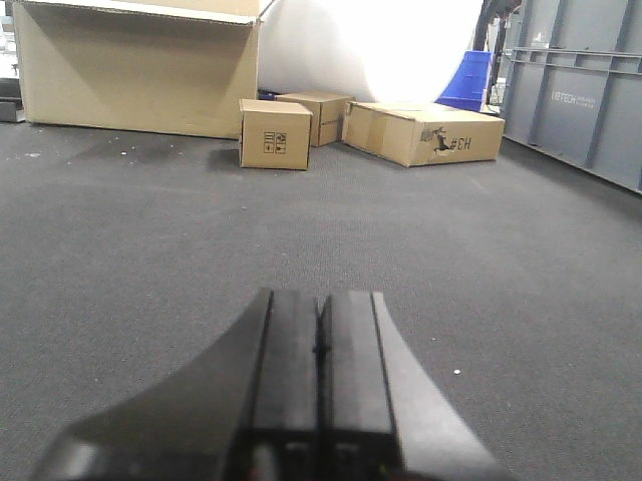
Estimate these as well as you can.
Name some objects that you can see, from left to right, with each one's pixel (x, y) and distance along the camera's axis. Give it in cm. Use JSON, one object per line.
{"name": "brown cardboard box", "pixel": [174, 66], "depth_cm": 95.8}
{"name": "brown cardboard box", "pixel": [274, 134], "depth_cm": 79.5}
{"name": "brown cardboard box", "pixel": [328, 109], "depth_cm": 100.8}
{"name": "large white cylinder", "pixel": [370, 50], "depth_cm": 104.6}
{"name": "brown cardboard box", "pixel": [407, 135], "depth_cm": 90.3}
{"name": "blue plastic bin", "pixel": [465, 91], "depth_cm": 154.6}
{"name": "gray plastic crate", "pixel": [573, 95], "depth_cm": 99.9}

